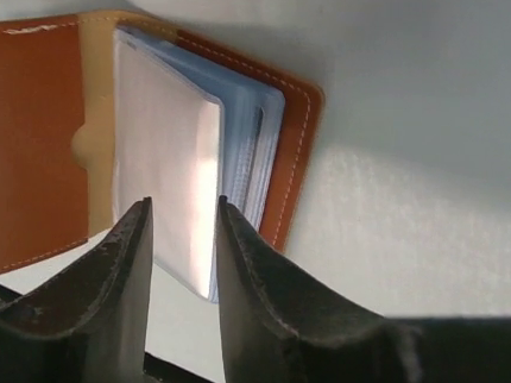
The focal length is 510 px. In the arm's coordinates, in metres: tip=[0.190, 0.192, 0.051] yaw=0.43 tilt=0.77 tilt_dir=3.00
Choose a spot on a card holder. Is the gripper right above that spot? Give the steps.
Card holder: at (7, 80)
Spot straight below the gripper: (233, 177)
Error right in the image ≈ -0.074 m
Error up in the image ≈ 0.025 m
Image right, in the arm's axes = (cos(yaw), sin(yaw)) = (cos(0.43), sin(0.43)) = (0.909, 0.417)
Image up, in the arm's axes = (-sin(yaw), cos(yaw)) = (-0.417, 0.909)
Move = error right × image right + error up × image up = -0.074 × (0.909, 0.417) + 0.025 × (-0.417, 0.909) = (-0.078, -0.008) m
Goal = tip + move = (0.190, 0.192) + (-0.078, -0.008) = (0.112, 0.184) m
Distance to move = √((-0.078)² + (-0.008)²) = 0.078 m
Lined up (within 0.02 m)? 0.078 ≥ 0.02, so no
